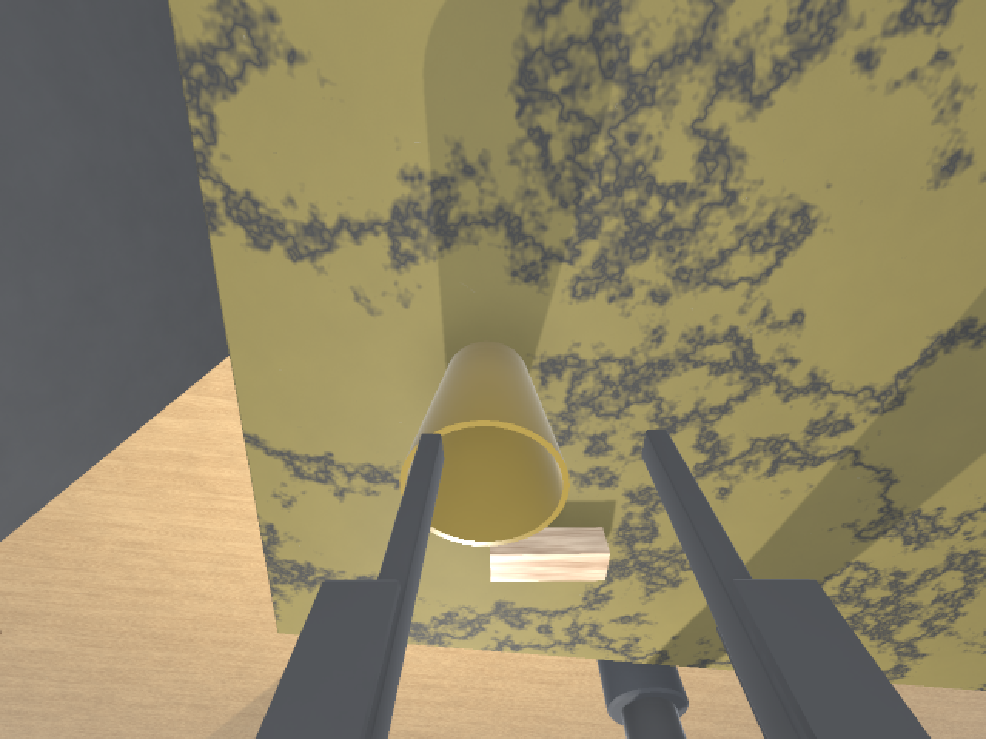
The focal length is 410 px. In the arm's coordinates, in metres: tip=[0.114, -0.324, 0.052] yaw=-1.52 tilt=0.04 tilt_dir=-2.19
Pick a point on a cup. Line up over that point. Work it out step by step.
Cup: at (492, 462)
Where the gripper would land: (520, 315)
Error right in the picture ≈ -0.021 m
Error up in the picture ≈ -0.073 m
Picture right, in the arm's axes = (cos(yaw), sin(yaw)) = (cos(-1.52), sin(-1.52)) = (0.051, -0.999)
Picture up, in the arm's axes = (-sin(yaw), cos(yaw)) = (0.999, 0.051)
Move = error right × picture right + error up × picture up = -0.021 × (0.051, -0.999) + (-0.073) × (0.999, 0.051) = (-0.074, 0.017) m
New position = tip + move = (0.114, -0.324) + (-0.074, 0.017) = (0.040, -0.307) m
Distance to move = √((-0.074)² + 0.017²) = 0.076 m
Lined up before the move (within 0.02 m)? 0.076 ≥ 0.02, so no
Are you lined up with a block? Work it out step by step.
Block: at (552, 556)
Where the gripper would land: (520, 315)
Error right in the picture ≈ 0.021 m
Error up in the picture ≈ -0.193 m
Picture right, in the arm's axes = (cos(yaw), sin(yaw)) = (cos(-1.52), sin(-1.52)) = (0.051, -0.999)
Picture up, in the arm's axes = (-sin(yaw), cos(yaw)) = (0.999, 0.051)
Move = error right × picture right + error up × picture up = 0.021 × (0.051, -0.999) + (-0.193) × (0.999, 0.051) = (-0.192, -0.031) m
New position = tip + move = (0.114, -0.324) + (-0.192, -0.031) = (-0.078, -0.355) m
Distance to move = √((-0.192)² + (-0.031)²) = 0.194 m
Lined up (within 0.02 m)? 0.194 ≥ 0.02, so no
